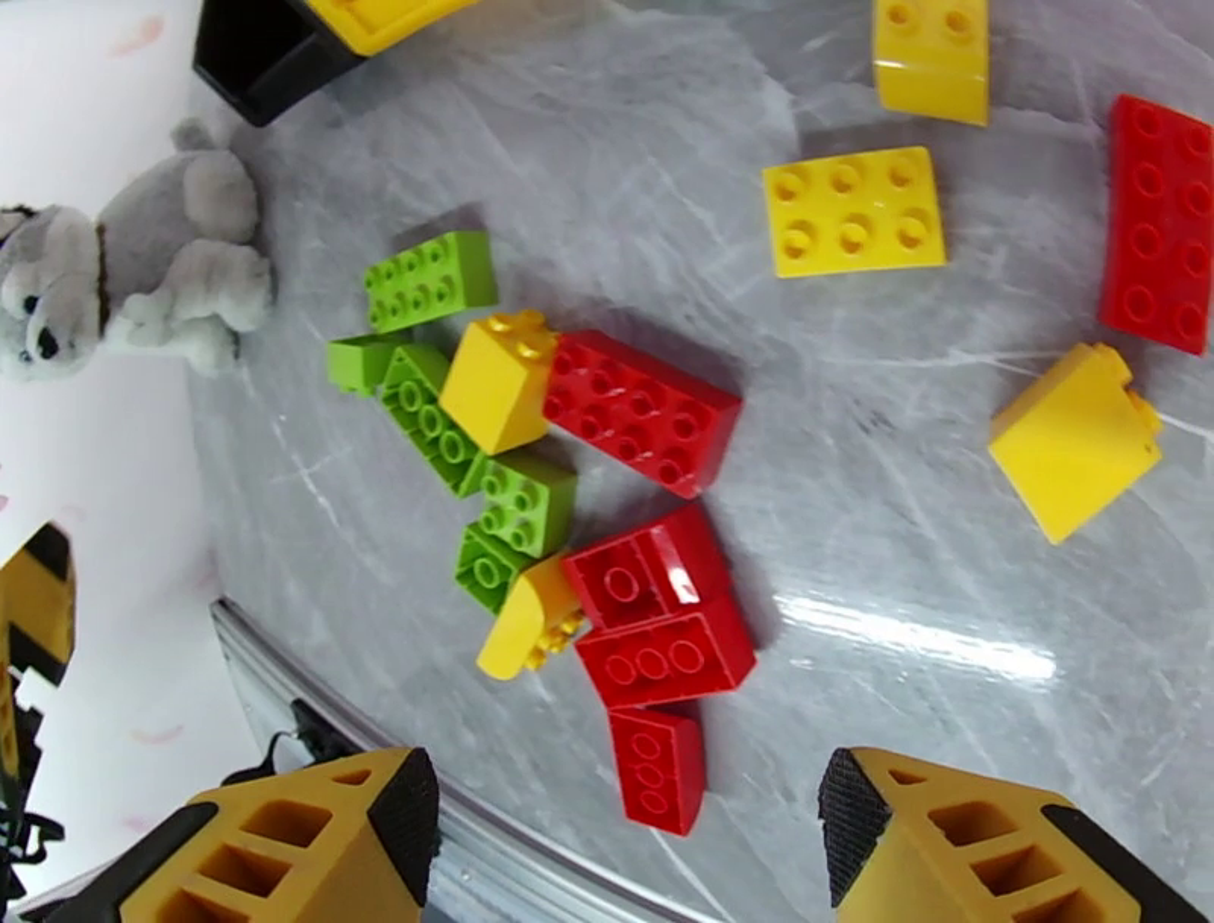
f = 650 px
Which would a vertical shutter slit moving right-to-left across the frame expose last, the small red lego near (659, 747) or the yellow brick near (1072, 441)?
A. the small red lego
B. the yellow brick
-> A
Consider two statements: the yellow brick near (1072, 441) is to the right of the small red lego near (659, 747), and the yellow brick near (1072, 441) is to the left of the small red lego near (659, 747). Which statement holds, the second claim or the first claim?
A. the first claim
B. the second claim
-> A
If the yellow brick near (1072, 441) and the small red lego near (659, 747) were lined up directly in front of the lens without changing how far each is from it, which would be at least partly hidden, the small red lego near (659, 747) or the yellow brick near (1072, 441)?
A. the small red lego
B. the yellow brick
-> A
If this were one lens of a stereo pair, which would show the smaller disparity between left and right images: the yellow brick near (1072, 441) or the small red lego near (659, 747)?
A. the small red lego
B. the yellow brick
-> A
